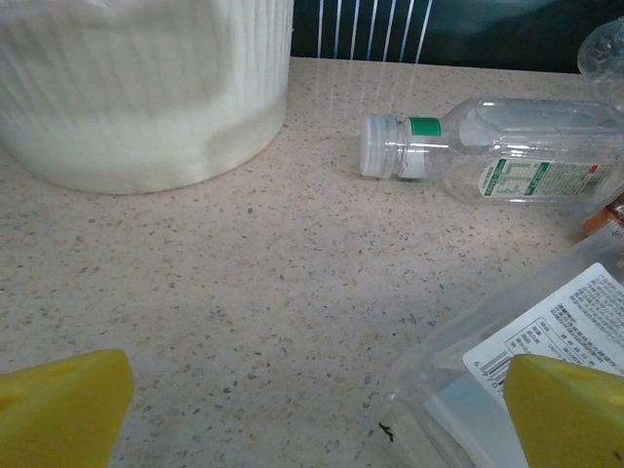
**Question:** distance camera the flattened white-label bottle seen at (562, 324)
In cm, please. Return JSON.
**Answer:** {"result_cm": 14}

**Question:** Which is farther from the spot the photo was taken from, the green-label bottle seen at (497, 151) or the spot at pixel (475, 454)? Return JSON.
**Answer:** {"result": "green-label bottle seen at (497, 151)"}

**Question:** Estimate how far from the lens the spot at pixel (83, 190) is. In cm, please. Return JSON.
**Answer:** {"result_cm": 25}

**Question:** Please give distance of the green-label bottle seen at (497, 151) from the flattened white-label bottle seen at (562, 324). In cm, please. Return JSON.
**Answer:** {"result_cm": 13}

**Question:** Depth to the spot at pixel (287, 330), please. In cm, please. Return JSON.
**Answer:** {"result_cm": 19}

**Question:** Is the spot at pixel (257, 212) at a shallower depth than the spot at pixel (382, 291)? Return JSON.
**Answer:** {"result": false}

